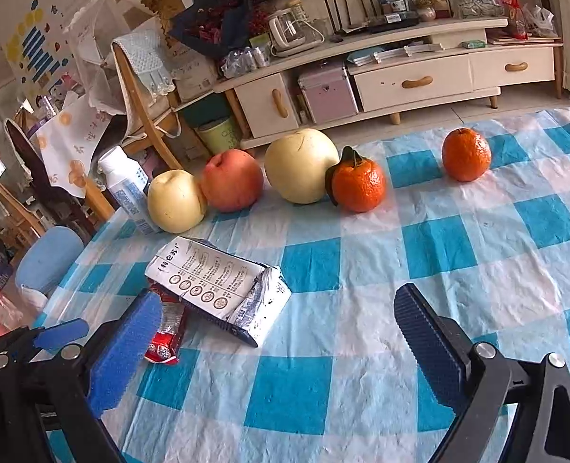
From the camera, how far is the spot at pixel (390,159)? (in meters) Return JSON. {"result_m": 0.319}
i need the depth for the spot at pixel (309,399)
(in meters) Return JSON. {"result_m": 0.169}
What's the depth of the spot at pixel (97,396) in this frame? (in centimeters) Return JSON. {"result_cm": 5.9}
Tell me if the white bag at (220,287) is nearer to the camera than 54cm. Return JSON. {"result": true}
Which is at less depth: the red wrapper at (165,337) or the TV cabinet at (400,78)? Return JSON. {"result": "red wrapper"}
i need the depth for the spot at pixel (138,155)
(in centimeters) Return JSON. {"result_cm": 166.0}
